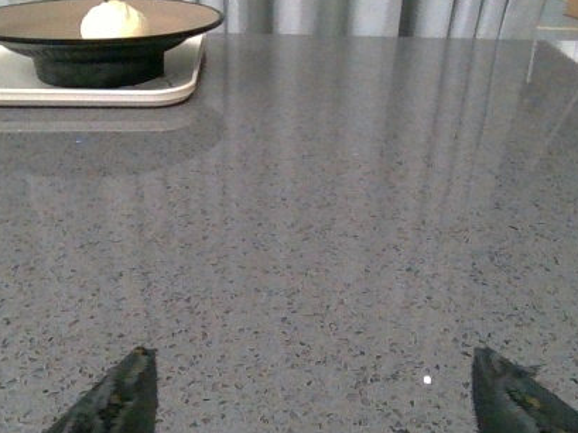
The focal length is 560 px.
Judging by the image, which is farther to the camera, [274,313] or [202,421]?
[274,313]

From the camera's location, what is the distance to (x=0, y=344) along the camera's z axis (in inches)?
7.67

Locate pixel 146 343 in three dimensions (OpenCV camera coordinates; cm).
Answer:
(-5.2, 4.6, 19.9)

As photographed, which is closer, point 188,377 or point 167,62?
point 188,377

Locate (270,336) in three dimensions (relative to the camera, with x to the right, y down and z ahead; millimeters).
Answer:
(-7, 44, 205)

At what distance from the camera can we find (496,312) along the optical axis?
225 millimetres

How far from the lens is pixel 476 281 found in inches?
9.63

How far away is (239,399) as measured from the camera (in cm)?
17.7

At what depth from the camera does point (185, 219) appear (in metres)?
0.284

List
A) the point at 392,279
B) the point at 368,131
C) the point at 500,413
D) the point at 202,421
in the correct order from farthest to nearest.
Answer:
the point at 368,131, the point at 392,279, the point at 202,421, the point at 500,413

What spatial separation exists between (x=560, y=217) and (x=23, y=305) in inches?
10.37

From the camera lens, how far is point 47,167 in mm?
337

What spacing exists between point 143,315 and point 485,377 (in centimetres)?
14.7

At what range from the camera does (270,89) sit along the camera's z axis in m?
0.504

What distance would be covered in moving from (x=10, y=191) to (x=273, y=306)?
18.0 cm

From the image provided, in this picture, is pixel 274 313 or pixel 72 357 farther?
pixel 274 313

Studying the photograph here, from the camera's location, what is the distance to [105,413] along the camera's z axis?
76 mm

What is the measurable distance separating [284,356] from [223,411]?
1.28 inches

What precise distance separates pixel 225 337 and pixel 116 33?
352mm

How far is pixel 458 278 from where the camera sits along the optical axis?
246 mm

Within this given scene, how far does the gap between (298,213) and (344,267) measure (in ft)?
0.174

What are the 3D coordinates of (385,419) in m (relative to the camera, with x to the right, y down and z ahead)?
(0.030, 0.063, 0.173)

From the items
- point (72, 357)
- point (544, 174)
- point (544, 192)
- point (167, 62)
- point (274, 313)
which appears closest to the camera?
point (72, 357)
